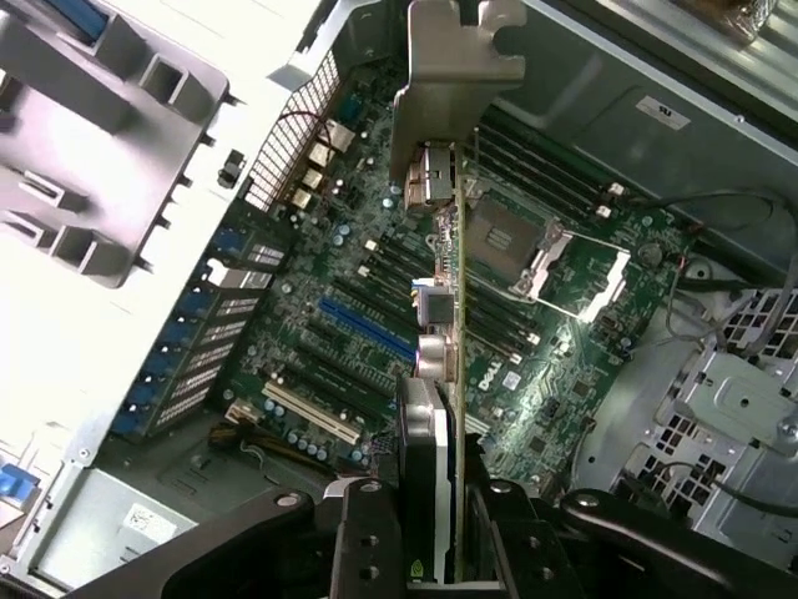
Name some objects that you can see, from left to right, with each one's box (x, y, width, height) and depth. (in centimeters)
open metal computer case: [0, 0, 798, 594]; 27.8 cm
blue plastic part: [111, 412, 29, 22]; 28.7 cm
blue plastic part: [126, 383, 32, 23]; 28.4 cm
blue plastic part: [142, 348, 40, 28]; 28.3 cm
blue plastic part: [158, 319, 42, 25]; 28.9 cm
blue plastic part: [177, 288, 39, 29]; 28.7 cm
blue plastic part: [212, 228, 34, 27]; 28.7 cm
green motherboard: [219, 66, 468, 426]; 40.2 cm
blue plastic part: [319, 297, 96, 65]; 39.6 cm

